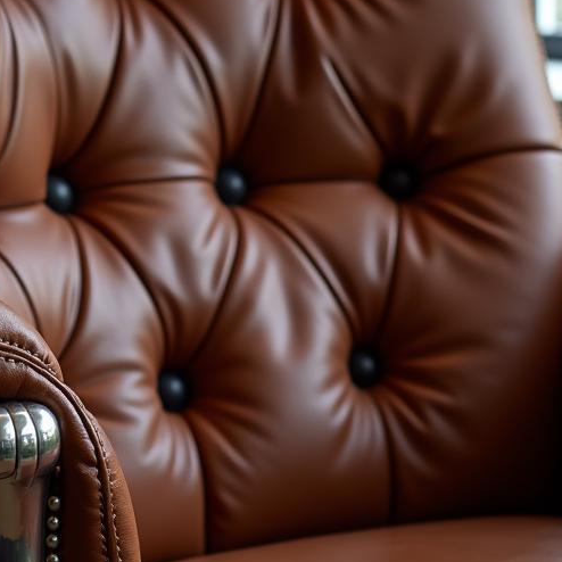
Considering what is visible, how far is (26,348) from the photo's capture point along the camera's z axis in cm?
91

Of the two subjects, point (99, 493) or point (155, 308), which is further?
point (155, 308)

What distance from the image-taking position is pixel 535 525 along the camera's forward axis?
4.12 ft

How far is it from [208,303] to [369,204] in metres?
0.18

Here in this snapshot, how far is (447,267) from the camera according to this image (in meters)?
1.39

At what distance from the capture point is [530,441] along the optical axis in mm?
1368

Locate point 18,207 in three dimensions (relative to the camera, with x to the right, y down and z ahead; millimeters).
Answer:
(-207, -58, 1308)

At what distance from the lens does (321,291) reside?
137cm

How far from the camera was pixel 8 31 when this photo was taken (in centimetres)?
131

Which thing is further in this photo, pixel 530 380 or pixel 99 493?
pixel 530 380

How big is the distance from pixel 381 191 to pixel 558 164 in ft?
0.51

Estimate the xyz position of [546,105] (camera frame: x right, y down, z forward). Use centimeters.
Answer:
(23, -15, 147)

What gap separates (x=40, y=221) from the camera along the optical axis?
4.29 ft

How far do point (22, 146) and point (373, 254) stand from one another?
307 millimetres

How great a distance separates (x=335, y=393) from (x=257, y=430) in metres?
0.08

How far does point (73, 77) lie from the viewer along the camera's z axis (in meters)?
1.34

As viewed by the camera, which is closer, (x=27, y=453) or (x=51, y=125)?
(x=27, y=453)

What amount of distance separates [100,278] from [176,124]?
16 centimetres

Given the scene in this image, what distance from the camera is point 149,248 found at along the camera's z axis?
1.33 m

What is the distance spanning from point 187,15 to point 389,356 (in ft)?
1.09

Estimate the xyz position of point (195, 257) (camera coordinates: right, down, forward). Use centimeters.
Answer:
(-7, -2, 134)
